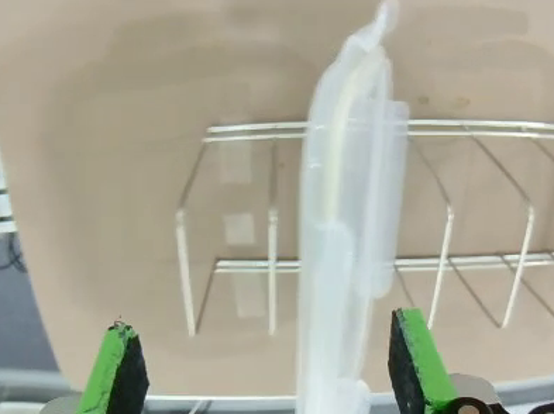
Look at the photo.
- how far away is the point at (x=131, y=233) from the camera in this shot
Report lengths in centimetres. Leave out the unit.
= 32.1
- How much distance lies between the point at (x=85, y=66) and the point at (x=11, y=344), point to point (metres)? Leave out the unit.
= 1.571
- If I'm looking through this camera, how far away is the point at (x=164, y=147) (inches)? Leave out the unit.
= 11.7
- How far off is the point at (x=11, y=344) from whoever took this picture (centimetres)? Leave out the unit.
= 152.8
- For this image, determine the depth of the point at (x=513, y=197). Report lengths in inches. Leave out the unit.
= 11.9
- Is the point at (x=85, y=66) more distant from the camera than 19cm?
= yes
